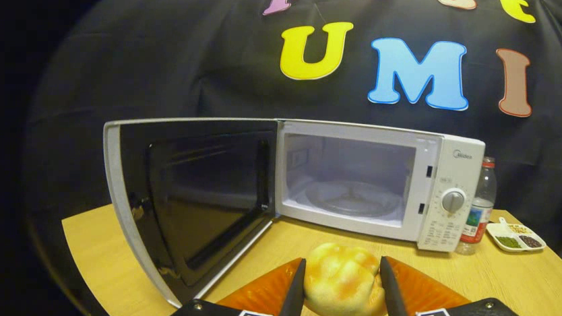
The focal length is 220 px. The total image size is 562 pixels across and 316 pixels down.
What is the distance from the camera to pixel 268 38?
2.802ft

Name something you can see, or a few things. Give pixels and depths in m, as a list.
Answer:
- bread roll (344,290): 0.098 m
- bottle (480,209): 0.250 m
- small dish (516,237): 0.247 m
- microwave door (191,205): 0.252 m

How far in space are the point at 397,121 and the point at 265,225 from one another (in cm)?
52.2

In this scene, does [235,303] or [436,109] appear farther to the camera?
[436,109]

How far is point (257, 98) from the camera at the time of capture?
0.888 m

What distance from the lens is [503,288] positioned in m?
0.144

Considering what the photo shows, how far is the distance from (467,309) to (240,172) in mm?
354

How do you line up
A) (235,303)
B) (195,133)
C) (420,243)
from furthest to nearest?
(420,243), (195,133), (235,303)

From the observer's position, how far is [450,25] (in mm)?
459

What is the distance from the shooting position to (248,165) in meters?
0.386

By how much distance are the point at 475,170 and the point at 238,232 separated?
0.398m

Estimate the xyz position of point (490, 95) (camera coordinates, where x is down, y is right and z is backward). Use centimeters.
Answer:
(-25.5, 62.2, -42.9)

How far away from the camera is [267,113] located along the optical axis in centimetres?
87.2

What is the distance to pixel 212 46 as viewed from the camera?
1023 mm

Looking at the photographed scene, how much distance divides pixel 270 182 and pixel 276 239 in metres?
0.134

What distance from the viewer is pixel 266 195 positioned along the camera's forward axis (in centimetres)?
45.2

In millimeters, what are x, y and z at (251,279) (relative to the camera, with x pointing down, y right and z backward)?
(205, -58, -285)

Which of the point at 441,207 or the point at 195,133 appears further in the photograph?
the point at 441,207
